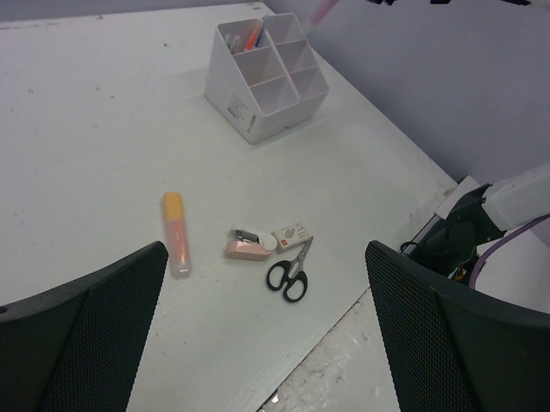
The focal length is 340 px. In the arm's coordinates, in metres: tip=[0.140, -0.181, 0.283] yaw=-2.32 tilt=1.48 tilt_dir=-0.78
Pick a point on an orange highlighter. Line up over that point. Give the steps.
Orange highlighter: at (176, 233)
Spot straight below the gripper: (185, 375)
Gap right in the picture ~ -0.038 m
Gap up in the picture ~ 0.161 m
Picture right, in the arm's axes = (cos(yaw), sin(yaw)) = (cos(-2.32), sin(-2.32)) = (-0.681, -0.732)
Picture up, in the arm's axes = (-sin(yaw), cos(yaw)) = (0.732, -0.681)
Move = gap right * picture right + gap up * picture up = -0.038 * (-0.681, -0.732) + 0.161 * (0.732, -0.681) = (0.144, -0.082) m
New position = tip + move = (0.140, -0.181) + (0.144, -0.082) = (0.284, -0.263) m
Distance to move = sqrt(0.144**2 + (-0.082)**2) = 0.166 m
Already lined up (within 0.02 m)? 0.166 >= 0.02, so no
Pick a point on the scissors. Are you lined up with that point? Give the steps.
Scissors: at (287, 265)
Spot straight below the gripper: (185, 375)
Gap right in the picture ~ 0.119 m
Gap up in the picture ~ 0.149 m
Picture right, in the arm's axes = (cos(yaw), sin(yaw)) = (cos(-2.32), sin(-2.32)) = (-0.681, -0.732)
Picture up, in the arm's axes = (-sin(yaw), cos(yaw)) = (0.732, -0.681)
Move = gap right * picture right + gap up * picture up = 0.119 * (-0.681, -0.732) + 0.149 * (0.732, -0.681) = (0.028, -0.189) m
New position = tip + move = (0.140, -0.181) + (0.028, -0.189) = (0.168, -0.370) m
Distance to move = sqrt(0.028**2 + (-0.189)**2) = 0.191 m
Lined up (within 0.02 m)? 0.191 >= 0.02, so no
